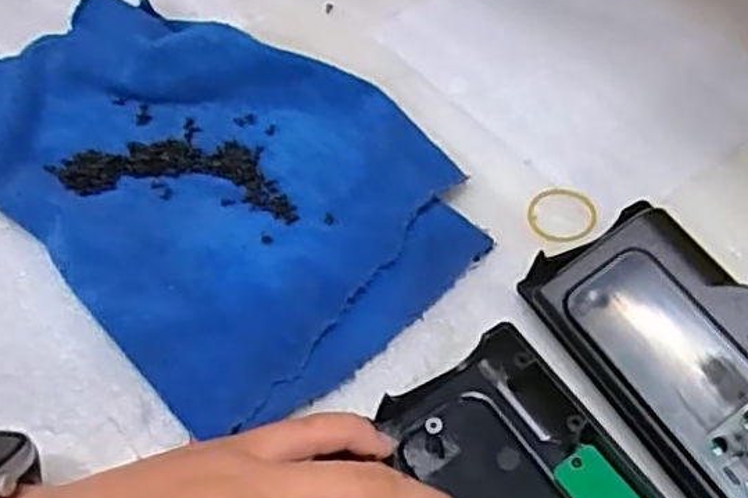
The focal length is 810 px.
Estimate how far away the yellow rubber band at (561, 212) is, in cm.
36.8
